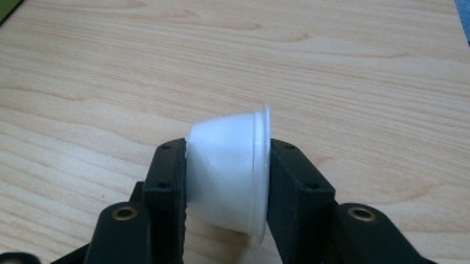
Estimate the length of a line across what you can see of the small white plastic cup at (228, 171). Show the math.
Real size ≈ 3.7 cm
Opposite edges: (228, 117), (228, 228)
Size in the image = 228 − 117 = 111 px
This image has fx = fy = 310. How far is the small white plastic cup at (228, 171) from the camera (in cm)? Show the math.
Distance = focal length × real size / size in the image = 310 × 3.7 / 111 = 10.3 cm
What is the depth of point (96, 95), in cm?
17.3
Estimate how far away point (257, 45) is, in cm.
20.0
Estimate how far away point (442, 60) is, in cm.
19.9
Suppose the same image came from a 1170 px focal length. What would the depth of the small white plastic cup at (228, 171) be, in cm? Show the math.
Distance = focal length × real size / size in the image = 1170 × 3.7 / 111 = 39.0 cm
